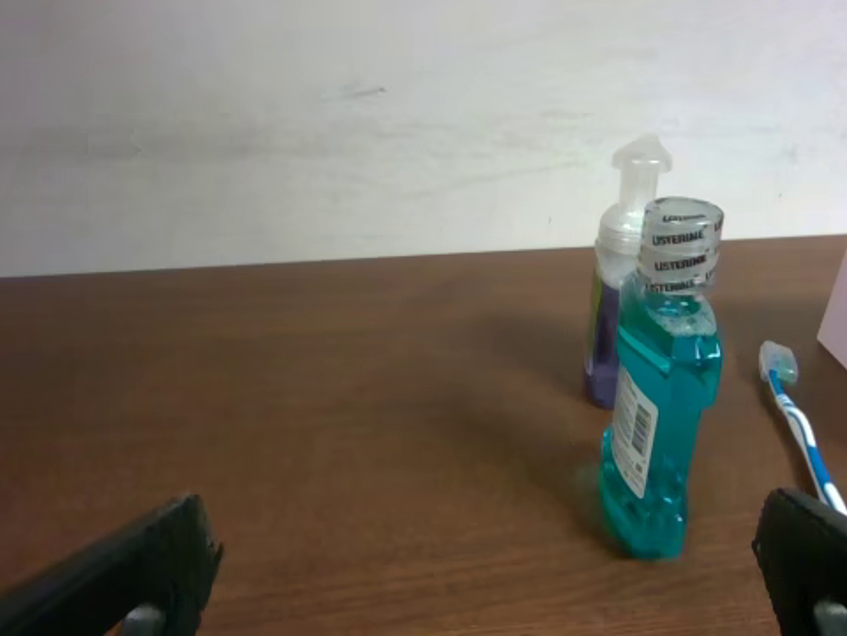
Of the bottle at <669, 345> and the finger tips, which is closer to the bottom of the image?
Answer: the finger tips
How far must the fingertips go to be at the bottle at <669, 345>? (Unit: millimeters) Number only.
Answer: 164
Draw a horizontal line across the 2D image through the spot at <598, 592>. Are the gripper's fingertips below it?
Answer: no
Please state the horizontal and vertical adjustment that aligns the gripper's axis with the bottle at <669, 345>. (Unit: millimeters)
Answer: right: 75, then down: 43
